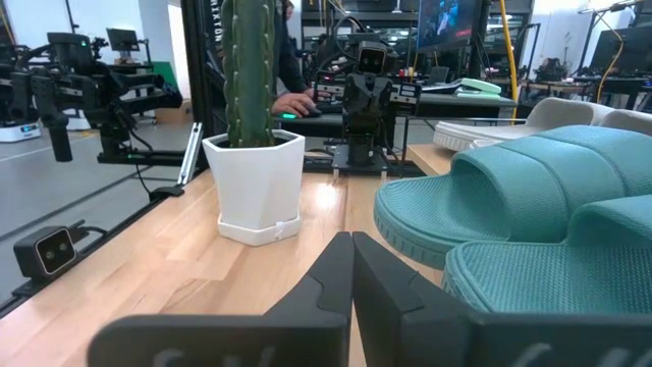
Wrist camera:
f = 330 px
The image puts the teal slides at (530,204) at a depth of 0.149 m.
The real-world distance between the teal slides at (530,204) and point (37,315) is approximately 0.443 m.
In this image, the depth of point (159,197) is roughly 0.644 m.
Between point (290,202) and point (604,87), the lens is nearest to point (290,202).
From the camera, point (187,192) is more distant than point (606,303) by 0.546 m.
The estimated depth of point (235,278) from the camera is 0.396 m.
